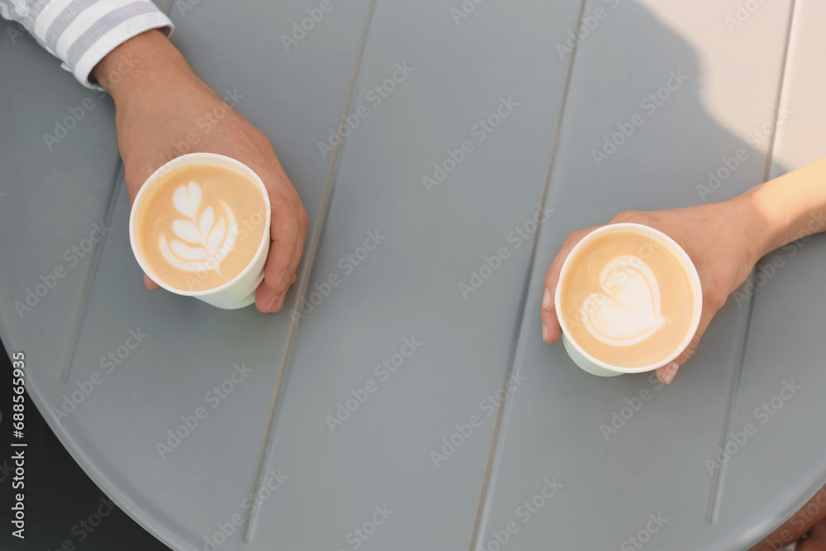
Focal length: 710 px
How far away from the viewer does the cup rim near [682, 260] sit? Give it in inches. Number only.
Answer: 16.1
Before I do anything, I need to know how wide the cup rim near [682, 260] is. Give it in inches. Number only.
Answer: 3.3
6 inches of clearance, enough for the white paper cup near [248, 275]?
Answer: Yes
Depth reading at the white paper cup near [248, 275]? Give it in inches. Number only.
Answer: 16.3
